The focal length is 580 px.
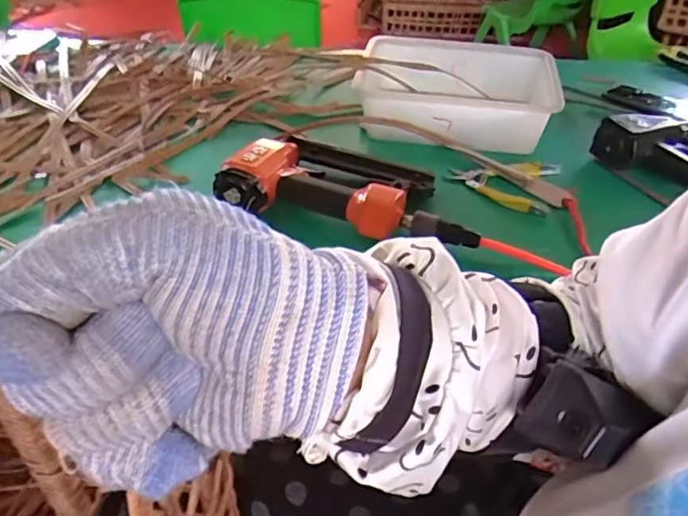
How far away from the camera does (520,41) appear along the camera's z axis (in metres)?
2.124

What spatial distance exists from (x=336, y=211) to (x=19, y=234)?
36.0cm

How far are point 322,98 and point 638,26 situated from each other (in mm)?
1291

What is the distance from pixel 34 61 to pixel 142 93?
0.800 feet

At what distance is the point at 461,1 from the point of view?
235.3 cm

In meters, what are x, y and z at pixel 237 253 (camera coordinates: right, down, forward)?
(-0.028, -0.001, 0.154)

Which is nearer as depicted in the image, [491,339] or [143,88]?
[491,339]

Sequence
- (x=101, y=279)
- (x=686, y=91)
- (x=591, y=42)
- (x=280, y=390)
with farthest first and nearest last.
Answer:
(x=591, y=42) → (x=686, y=91) → (x=280, y=390) → (x=101, y=279)

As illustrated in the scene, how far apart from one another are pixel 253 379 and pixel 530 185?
608 millimetres

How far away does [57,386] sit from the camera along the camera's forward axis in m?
0.148

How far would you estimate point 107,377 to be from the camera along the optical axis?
149 mm

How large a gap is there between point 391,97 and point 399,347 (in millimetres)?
622

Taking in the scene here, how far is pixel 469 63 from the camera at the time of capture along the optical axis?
85.9cm

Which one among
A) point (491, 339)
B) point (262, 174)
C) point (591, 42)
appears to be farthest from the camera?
point (591, 42)

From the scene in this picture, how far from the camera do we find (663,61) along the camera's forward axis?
0.967 metres

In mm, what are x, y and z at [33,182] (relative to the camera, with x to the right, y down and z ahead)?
(-376, -92, 715)

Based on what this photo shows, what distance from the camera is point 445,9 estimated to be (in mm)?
2409

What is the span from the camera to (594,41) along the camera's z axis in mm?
1743

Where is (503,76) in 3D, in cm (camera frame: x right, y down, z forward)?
(22.9, -26.1, 82.0)

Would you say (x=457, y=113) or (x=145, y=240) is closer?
(x=145, y=240)

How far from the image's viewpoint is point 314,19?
1190 millimetres

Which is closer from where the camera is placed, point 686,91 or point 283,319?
point 283,319

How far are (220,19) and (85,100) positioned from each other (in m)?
0.458
